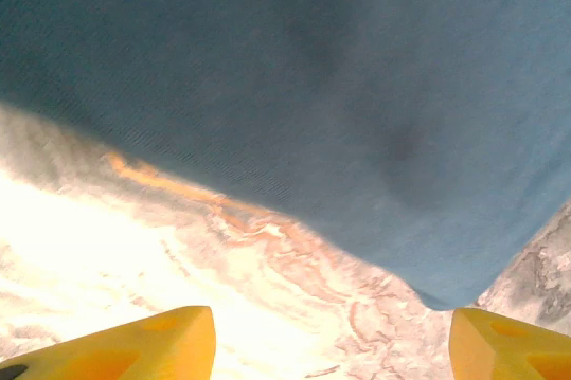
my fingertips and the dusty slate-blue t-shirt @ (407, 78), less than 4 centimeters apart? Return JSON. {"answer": false}
